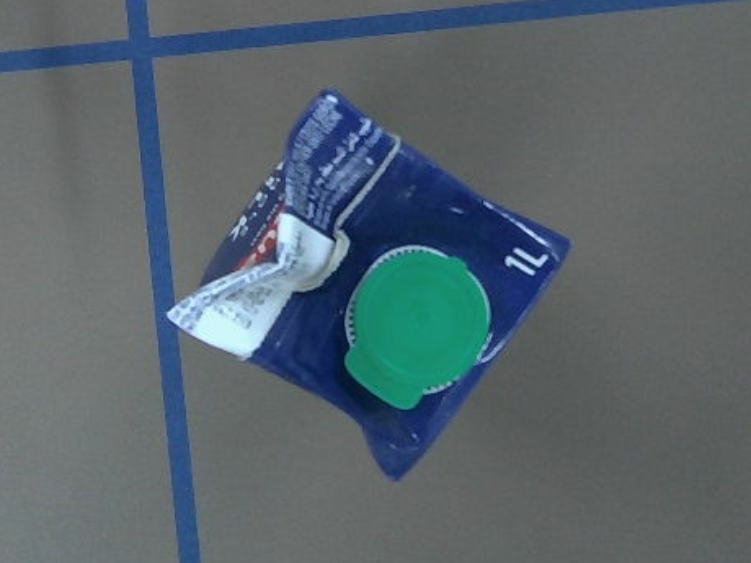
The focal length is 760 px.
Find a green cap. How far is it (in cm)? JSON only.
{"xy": [417, 323], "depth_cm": 17.1}
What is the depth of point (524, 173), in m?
0.373
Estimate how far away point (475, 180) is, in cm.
37.2
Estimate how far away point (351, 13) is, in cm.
37.3
